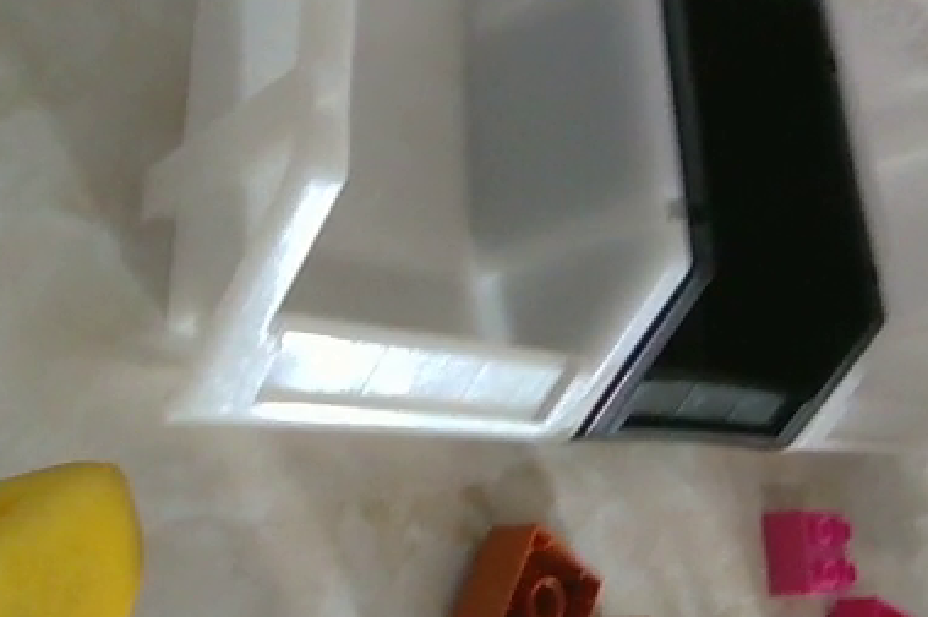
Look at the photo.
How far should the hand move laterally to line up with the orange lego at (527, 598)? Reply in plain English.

Should be 0.5 inches to the left.

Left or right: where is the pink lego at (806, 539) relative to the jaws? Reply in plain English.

right

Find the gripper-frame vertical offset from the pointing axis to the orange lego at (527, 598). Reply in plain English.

Jog 5.9 inches down.

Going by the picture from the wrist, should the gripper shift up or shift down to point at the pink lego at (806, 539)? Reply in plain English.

Go down to aim at the pink lego at (806, 539).

